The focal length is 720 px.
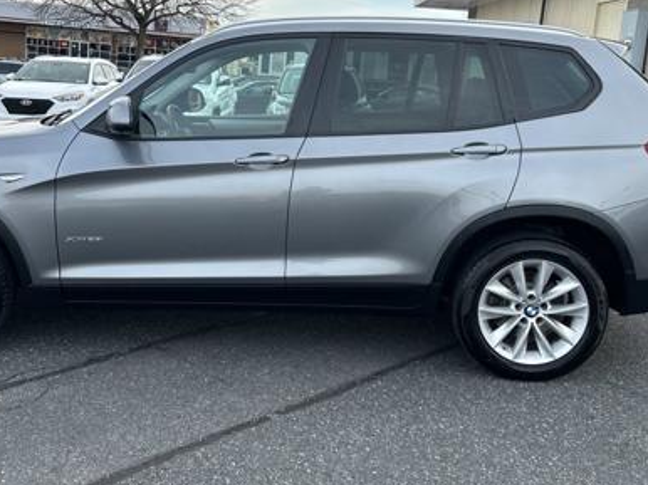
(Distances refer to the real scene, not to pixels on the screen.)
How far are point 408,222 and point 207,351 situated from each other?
4.45 ft

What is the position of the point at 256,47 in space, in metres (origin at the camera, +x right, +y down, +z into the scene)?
(-0.37, -1.05, 3.80)

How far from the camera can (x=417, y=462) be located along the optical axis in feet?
10.2

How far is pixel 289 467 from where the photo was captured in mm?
3015

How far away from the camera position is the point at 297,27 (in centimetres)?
381

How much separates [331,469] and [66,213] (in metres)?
1.84

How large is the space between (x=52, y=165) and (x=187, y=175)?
0.70m

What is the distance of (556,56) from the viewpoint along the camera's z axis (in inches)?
151

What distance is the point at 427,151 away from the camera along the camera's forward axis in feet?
12.1

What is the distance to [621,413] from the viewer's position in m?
3.65

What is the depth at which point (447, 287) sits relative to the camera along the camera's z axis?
392 centimetres

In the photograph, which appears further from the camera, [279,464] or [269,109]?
[269,109]

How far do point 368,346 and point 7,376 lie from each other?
6.56 feet

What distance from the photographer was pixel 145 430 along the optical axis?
10.6 feet

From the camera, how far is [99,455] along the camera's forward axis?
3.01 meters

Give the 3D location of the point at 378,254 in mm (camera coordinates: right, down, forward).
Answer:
(278, 57, 3766)

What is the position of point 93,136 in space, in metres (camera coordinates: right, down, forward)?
(-1.21, -0.55, 3.66)

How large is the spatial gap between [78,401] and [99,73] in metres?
12.7

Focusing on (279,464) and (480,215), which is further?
(480,215)

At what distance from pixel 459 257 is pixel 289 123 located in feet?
3.72

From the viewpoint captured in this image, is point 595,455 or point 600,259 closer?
point 595,455
